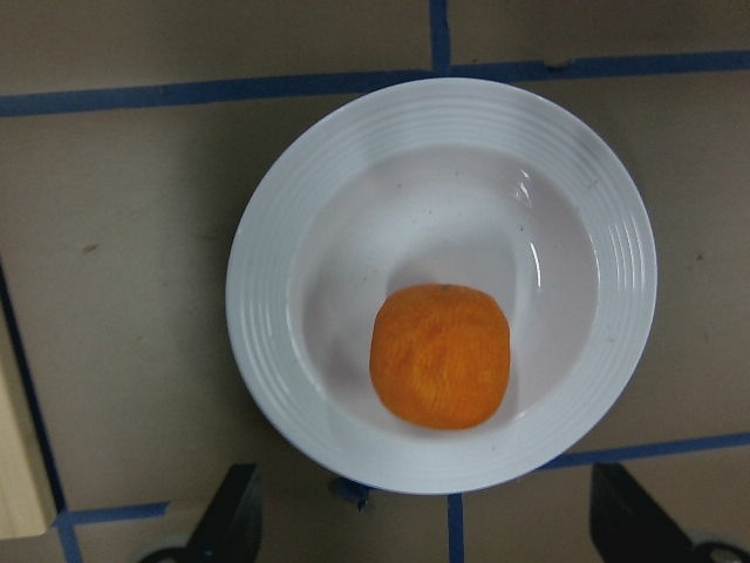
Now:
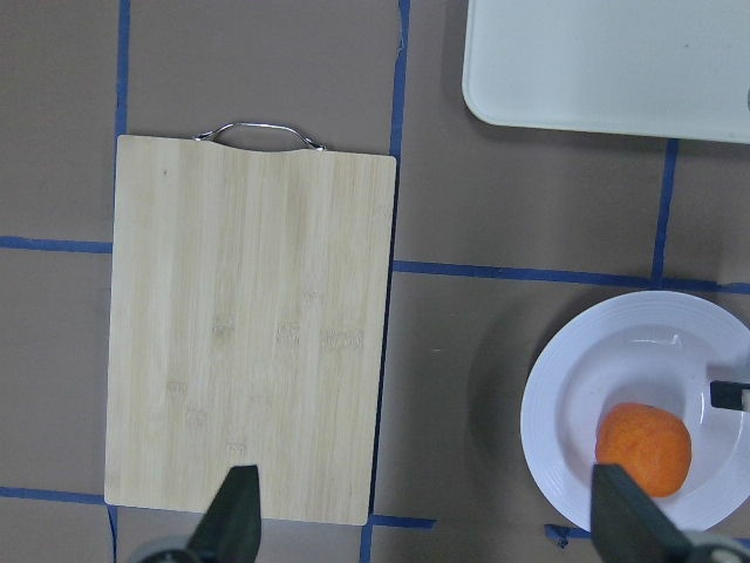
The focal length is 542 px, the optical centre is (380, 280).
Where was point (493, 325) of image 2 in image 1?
[186, 192]
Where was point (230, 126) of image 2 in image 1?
out of view
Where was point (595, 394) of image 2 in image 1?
[372, 280]
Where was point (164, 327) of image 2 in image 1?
out of view
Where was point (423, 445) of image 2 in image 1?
[119, 399]
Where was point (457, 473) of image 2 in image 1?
[185, 431]
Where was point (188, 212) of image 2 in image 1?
out of view
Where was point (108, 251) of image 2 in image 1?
out of view
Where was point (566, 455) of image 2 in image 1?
[333, 381]
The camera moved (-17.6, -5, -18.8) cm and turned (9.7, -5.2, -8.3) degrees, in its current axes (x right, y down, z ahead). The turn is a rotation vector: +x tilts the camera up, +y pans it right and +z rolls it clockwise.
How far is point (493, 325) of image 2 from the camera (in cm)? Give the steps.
Match in image 1: (186, 192)
Lens distortion: small
Without the rotation = (186, 192) rotated by (-9.7, 5.2, 8.3) degrees = (250, 263)
Disparity in x = 250 - 493 = -243 px
Pixels from centre = 250 - 380 = -130 px
Depth = (focal length * move right - pixels from centre * move ahead) / disparity = (542 * (-17.6) - (-130) * (-18.8)) / (-243) = (-9539.2 - 2444) / (-243) = -11983.2 / (-243) = 49.3 cm
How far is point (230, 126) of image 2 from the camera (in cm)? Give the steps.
Match in image 1: out of view, so can't triangulate
Depth by eye: about 47.6 cm
